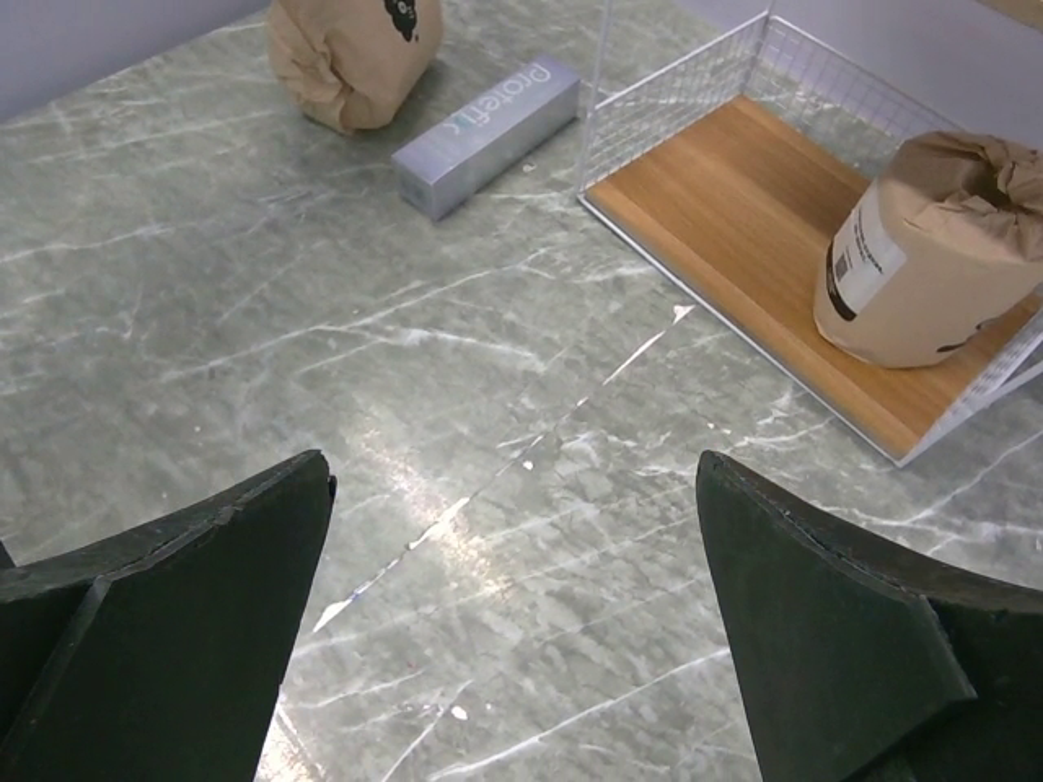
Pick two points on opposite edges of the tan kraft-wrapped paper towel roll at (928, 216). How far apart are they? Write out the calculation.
Real span ≈ 14.1 cm
Endpoints: (928, 134), (928, 364)
Apparent span = 364 − 134 = 230 px
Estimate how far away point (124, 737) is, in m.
0.077
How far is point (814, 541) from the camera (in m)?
0.090
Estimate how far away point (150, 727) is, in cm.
8.2
